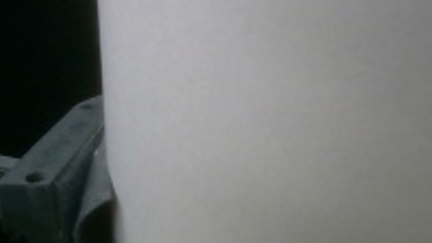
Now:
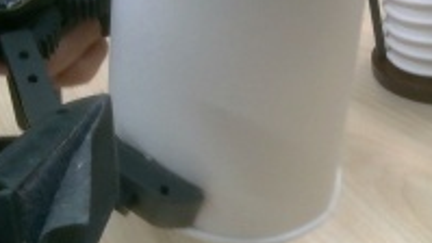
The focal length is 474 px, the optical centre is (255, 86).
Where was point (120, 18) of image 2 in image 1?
moved
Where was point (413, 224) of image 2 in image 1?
out of view
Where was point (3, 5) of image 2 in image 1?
out of view
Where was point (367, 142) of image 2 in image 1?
out of view
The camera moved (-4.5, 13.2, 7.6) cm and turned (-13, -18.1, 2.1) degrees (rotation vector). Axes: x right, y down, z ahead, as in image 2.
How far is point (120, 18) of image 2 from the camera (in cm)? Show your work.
Same point in image 1: it moved, so can't triangulate
Depth by eye ≈ 12.9 cm
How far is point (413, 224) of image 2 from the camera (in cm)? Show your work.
Same point in image 1: out of view, so can't triangulate
Depth by eye ≈ 22.2 cm
